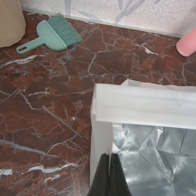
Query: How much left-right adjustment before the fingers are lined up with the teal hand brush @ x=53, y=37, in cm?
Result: The sideways correction needed to align the end effector with the teal hand brush @ x=53, y=37 is 19.0 cm to the left.
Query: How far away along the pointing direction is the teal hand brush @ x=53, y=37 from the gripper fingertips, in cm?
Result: Along the gripper's pointing direction, the teal hand brush @ x=53, y=37 lies ahead of the fingertips by 35.7 cm.
